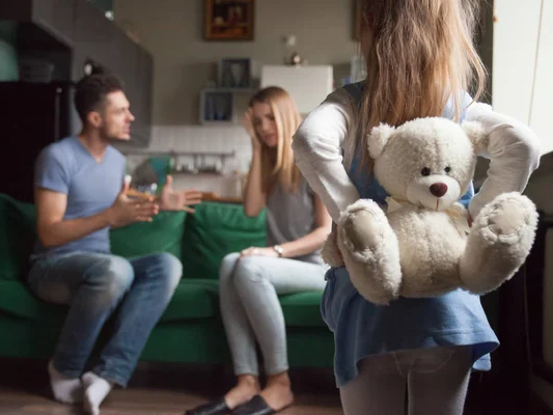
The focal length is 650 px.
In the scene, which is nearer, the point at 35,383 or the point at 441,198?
the point at 441,198

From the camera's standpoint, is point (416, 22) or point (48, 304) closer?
point (416, 22)

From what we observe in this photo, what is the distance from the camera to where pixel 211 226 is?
293 cm

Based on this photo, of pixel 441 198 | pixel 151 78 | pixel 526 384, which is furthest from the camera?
pixel 151 78

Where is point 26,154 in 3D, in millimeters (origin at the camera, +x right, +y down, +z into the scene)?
(-1417, -303, 3666)

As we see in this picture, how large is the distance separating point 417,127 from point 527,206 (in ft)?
0.60

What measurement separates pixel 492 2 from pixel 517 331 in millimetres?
1322

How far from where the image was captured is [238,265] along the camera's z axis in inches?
88.3

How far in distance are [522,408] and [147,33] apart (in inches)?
192

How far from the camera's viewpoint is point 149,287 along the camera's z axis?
2299mm

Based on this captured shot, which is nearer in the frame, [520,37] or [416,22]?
[416,22]

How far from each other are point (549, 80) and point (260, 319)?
1.50 meters

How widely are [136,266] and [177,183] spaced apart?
3544 mm

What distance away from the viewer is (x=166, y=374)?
8.80 ft

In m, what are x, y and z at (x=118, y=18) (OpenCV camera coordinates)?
(-1.46, -1.75, 5.99)

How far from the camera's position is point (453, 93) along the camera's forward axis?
92cm

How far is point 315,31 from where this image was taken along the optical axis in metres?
5.85

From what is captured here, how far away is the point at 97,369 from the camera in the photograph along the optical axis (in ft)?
7.19

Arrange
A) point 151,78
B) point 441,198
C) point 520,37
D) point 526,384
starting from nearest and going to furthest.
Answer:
point 441,198, point 526,384, point 520,37, point 151,78

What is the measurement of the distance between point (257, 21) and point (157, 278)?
4088 millimetres

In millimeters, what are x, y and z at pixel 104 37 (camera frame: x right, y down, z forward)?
(-1244, -1225, 4669)

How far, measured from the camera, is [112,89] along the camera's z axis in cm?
260

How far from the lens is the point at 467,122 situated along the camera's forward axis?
892mm
